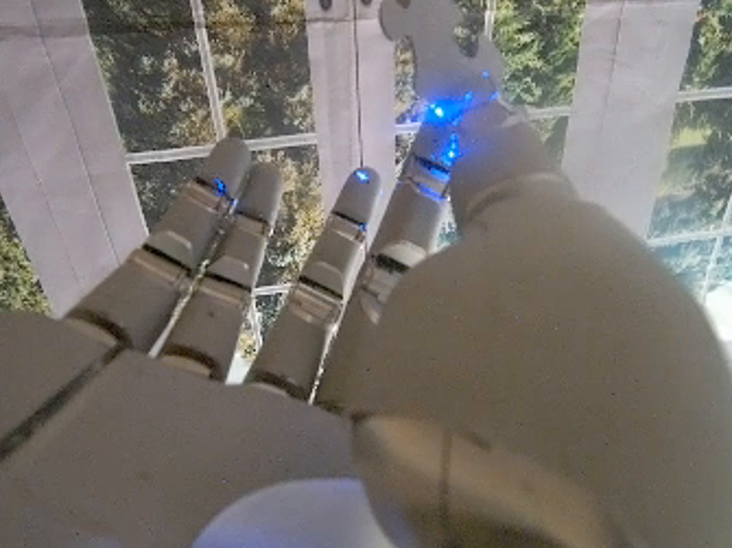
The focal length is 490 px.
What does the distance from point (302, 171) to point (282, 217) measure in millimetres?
65

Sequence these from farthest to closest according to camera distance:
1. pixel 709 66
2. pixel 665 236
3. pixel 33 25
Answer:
pixel 665 236 → pixel 709 66 → pixel 33 25

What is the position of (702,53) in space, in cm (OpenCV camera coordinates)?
(42.7, -26.0, 64.6)

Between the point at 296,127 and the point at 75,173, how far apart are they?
0.270 metres

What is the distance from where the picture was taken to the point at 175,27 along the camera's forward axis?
20.37 inches

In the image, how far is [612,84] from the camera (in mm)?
639

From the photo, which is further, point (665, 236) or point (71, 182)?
point (665, 236)

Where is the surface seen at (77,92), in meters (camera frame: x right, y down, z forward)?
(-0.324, -0.188, 0.529)

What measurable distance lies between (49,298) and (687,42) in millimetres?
884

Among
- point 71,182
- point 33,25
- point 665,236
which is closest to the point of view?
point 33,25

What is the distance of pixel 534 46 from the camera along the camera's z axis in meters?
0.601

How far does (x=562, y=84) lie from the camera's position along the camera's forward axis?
2.057 ft

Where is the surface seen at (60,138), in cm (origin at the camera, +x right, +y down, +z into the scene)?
(-35.6, -14.6, 54.9)

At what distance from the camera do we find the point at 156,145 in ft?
1.877

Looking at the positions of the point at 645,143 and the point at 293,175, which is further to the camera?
the point at 645,143

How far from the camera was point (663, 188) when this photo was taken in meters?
0.724

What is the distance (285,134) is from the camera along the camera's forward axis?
0.595m

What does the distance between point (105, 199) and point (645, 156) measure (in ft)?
2.357

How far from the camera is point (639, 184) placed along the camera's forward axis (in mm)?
713

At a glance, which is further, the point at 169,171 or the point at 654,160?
the point at 654,160

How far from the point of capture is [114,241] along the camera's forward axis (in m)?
0.619

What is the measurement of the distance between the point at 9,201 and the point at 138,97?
205mm

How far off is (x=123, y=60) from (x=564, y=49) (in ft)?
1.695
